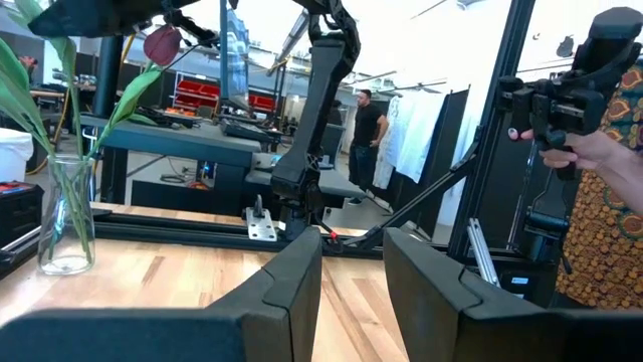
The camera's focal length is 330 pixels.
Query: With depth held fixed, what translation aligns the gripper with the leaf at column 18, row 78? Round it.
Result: left 33 centimeters / up 4 centimeters
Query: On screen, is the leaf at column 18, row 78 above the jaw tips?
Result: yes
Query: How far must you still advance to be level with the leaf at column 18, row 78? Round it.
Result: around 26 centimeters
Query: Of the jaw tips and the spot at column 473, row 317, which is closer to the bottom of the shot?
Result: the spot at column 473, row 317
